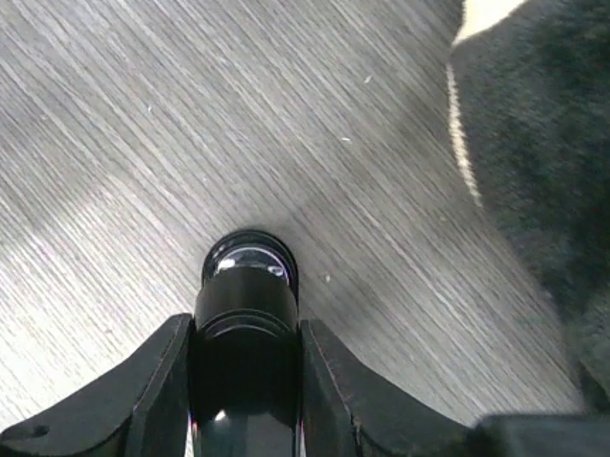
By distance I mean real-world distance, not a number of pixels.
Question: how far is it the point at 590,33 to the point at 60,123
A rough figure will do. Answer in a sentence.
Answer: The direct distance between the point at 590,33 and the point at 60,123 works out to 18 centimetres.

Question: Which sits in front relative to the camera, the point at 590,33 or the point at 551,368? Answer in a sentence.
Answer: Between the point at 590,33 and the point at 551,368, the lens is nearest to the point at 590,33.

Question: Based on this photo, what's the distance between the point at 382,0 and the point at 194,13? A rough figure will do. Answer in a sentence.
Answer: A straight line from the point at 382,0 to the point at 194,13 would be 7 centimetres long.

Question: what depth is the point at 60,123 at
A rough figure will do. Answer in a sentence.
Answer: Looking through the camera, the point at 60,123 is about 21 centimetres away.

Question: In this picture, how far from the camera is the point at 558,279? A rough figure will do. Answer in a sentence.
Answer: The camera sees the point at 558,279 at a depth of 13 centimetres.

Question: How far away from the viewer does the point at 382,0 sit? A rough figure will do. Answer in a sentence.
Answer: Measured from the camera, the point at 382,0 is 22 centimetres away.

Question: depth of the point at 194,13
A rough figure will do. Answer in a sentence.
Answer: In this image, the depth of the point at 194,13 is roughly 22 centimetres.

